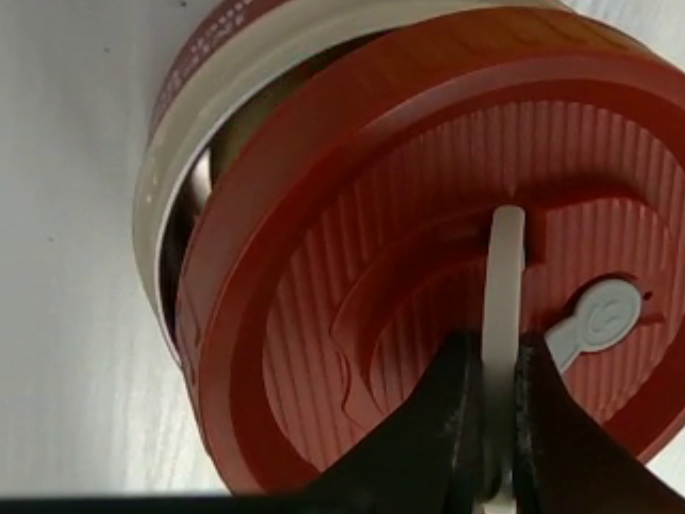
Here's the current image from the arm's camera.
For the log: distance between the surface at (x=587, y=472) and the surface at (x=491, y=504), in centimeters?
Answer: 3.8 cm
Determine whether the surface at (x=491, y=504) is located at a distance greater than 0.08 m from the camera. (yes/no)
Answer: yes
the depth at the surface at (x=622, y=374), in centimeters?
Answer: 16.6 cm
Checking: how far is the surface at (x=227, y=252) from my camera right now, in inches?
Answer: 5.2 in
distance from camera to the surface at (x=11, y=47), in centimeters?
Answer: 19.4 cm
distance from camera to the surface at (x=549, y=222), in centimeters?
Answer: 13.8 cm
